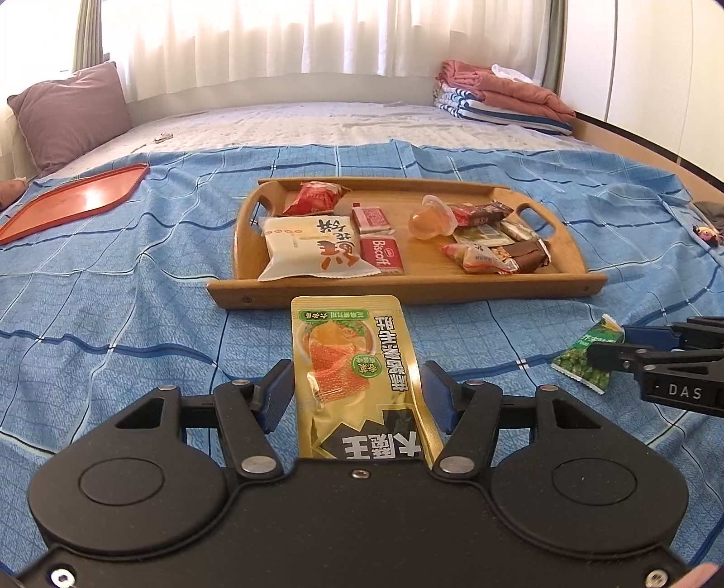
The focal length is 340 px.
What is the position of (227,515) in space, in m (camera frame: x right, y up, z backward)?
(-0.023, -0.039, -0.045)

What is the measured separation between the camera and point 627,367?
0.527ft

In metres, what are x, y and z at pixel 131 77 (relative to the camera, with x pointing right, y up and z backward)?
(-1.118, 1.013, -1.115)

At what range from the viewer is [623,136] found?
3.086ft

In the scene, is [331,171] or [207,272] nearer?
[207,272]

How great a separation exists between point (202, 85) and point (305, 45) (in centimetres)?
51.3

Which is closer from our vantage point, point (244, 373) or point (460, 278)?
point (244, 373)

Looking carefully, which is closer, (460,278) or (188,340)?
(188,340)

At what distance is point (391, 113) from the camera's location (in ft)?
3.773

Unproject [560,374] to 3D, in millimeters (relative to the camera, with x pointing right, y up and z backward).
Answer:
(151, -67, -218)

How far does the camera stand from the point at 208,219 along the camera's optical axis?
15.28 inches

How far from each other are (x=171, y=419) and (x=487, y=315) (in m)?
0.252

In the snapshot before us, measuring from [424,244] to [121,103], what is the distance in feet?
5.381

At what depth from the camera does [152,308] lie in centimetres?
22.8

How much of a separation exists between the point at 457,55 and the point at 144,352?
1.781 meters

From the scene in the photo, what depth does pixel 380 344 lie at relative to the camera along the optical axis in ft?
0.554

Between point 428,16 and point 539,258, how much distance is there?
1.562 meters

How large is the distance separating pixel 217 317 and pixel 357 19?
1530mm

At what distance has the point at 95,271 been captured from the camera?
0.950ft

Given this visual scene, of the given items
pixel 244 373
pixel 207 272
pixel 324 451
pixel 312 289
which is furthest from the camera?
pixel 207 272

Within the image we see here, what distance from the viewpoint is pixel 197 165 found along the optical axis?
0.572 metres

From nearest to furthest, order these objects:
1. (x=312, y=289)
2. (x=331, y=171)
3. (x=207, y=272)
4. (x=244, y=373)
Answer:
(x=244, y=373), (x=312, y=289), (x=207, y=272), (x=331, y=171)

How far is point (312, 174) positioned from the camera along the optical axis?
51.3 cm
